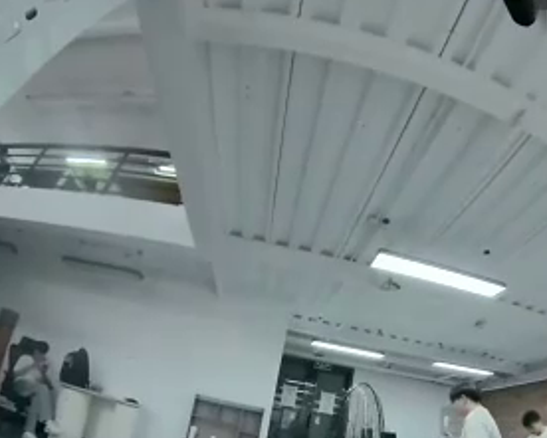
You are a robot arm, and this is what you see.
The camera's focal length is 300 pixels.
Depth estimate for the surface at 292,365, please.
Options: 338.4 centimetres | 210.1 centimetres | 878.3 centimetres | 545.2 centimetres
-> 545.2 centimetres
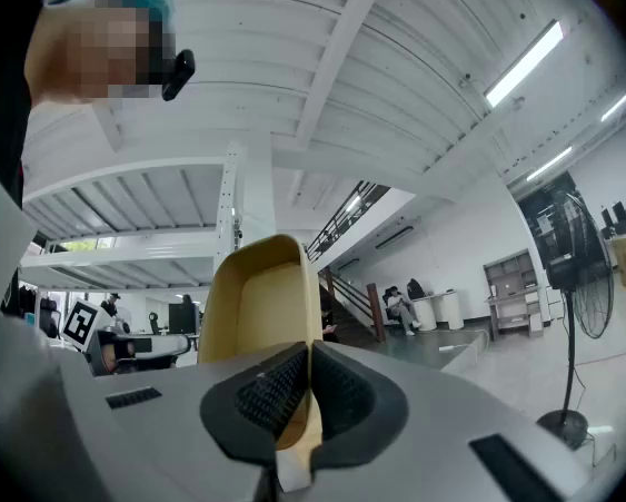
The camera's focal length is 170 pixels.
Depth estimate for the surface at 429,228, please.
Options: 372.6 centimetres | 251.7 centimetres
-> 372.6 centimetres
